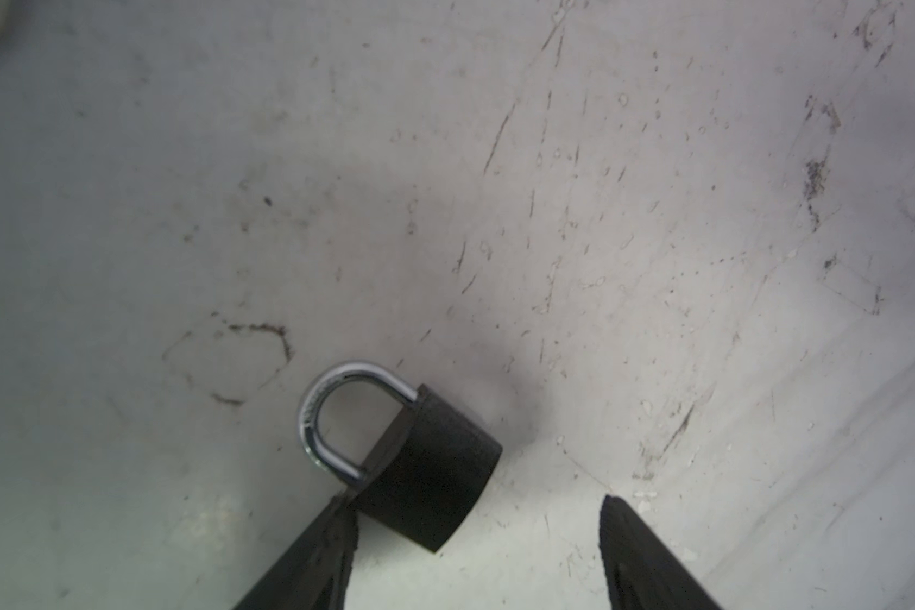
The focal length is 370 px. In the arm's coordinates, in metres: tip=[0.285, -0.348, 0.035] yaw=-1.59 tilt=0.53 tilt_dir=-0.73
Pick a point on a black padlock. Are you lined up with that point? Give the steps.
Black padlock: pixel (429, 481)
Spot straight below the gripper: (473, 515)
Error right in the image ≈ -0.011 m
Error up in the image ≈ 0.011 m
Image right, in the arm's axes = (cos(yaw), sin(yaw)) = (cos(-1.59), sin(-1.59)) = (-0.019, -1.000)
Image up, in the arm's axes = (-sin(yaw), cos(yaw)) = (1.000, -0.019)
Move = error right × image right + error up × image up = -0.011 × (-0.019, -1.000) + 0.011 × (1.000, -0.019) = (0.011, 0.011) m
Goal = tip + move = (0.285, -0.348) + (0.011, 0.011) = (0.296, -0.337) m
Length of the move = √(0.011² + 0.011²) = 0.016 m
Lined up (within 0.02 m)? 0.016 < 0.02, so yes
